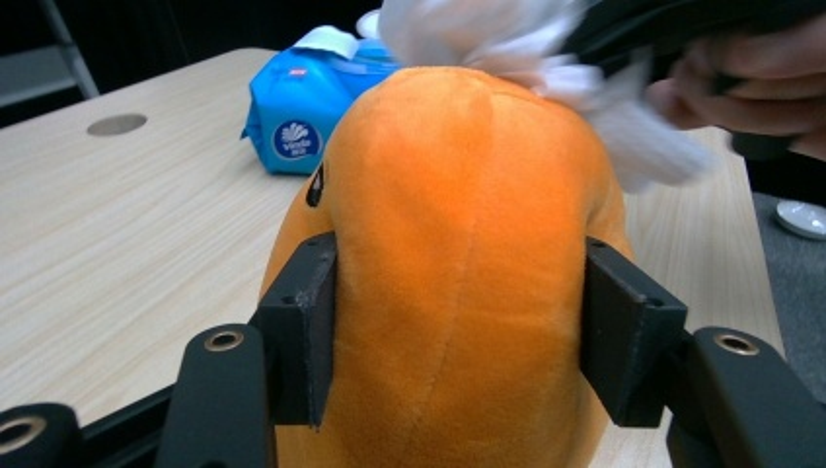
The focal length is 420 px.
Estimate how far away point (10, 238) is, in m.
0.26
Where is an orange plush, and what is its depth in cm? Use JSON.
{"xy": [472, 188], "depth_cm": 8.1}
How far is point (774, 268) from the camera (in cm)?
116.5
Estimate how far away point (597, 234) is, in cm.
10.3
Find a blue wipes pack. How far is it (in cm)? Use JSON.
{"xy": [308, 84], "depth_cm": 28.5}
